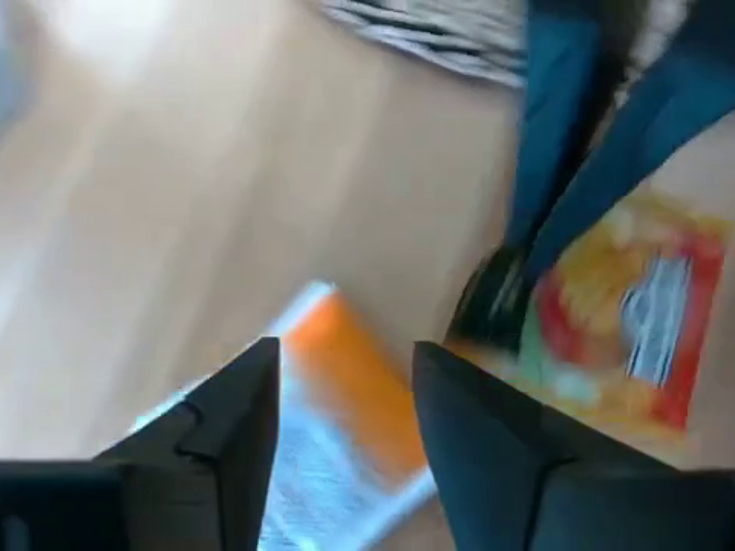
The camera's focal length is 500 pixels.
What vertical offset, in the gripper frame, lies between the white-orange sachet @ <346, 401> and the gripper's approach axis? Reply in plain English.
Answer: Jog 2.4 centimeters down.
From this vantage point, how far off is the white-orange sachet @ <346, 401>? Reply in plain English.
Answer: 13.8 centimeters or so.
